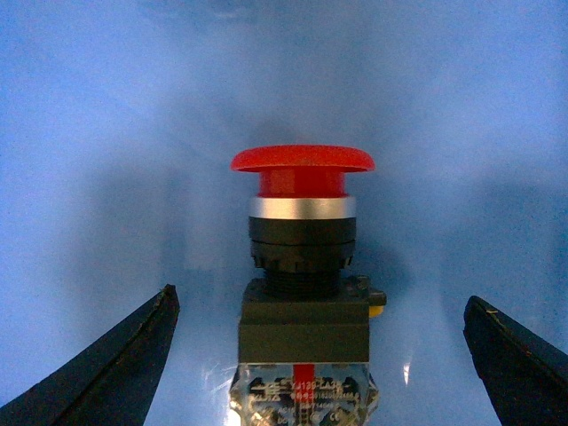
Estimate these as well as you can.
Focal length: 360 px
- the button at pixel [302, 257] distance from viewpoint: 3.7 inches
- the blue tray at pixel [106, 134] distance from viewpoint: 4.7 inches
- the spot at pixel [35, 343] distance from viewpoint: 4.7 inches
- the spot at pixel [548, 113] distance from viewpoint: 4.7 inches
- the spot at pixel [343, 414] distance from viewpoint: 3.6 inches
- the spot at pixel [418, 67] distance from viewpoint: 4.7 inches
